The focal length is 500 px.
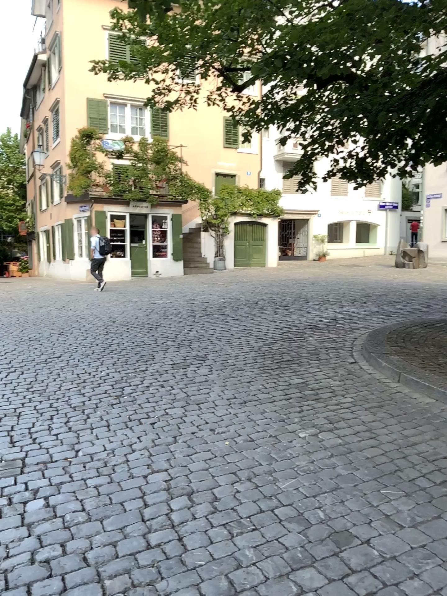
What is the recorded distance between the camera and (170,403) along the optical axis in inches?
174

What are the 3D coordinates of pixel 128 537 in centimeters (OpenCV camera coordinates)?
(-47, 119, 244)

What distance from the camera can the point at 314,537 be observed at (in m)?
2.41

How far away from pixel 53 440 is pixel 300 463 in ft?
5.93

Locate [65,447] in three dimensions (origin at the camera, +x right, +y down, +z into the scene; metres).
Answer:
(-1.13, 1.07, 3.52)

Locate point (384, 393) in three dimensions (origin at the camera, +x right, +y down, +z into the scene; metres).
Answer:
(1.45, 0.88, 4.49)

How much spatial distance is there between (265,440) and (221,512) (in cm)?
99

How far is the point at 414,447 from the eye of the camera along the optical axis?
134 inches

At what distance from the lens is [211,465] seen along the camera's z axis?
3168 millimetres

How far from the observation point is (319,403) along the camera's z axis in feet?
14.1

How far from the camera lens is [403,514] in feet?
8.52

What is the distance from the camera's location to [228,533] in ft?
8.02

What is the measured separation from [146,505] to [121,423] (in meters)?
1.29

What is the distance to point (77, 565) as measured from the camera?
224 cm

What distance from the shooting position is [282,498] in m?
2.76
